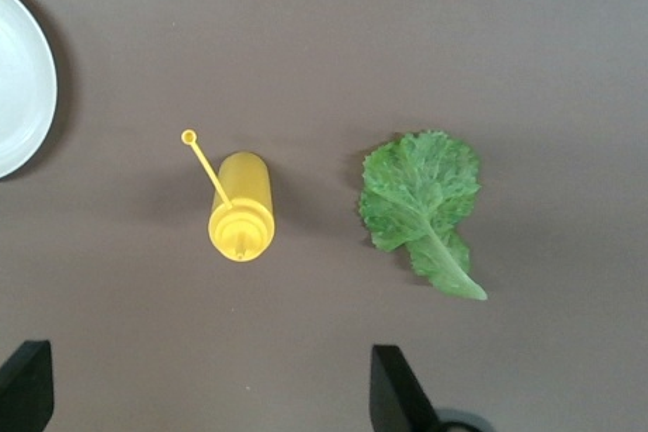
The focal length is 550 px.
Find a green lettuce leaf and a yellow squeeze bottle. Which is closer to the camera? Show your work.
Green lettuce leaf: at (422, 187), depth ≈ 50.5 cm
Yellow squeeze bottle: at (241, 223), depth ≈ 38.1 cm
Compare the depths: 38.1 < 50.5
Closer to the camera: yellow squeeze bottle
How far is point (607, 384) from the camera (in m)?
0.574
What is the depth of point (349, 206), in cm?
53.3
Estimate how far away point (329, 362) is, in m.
0.579
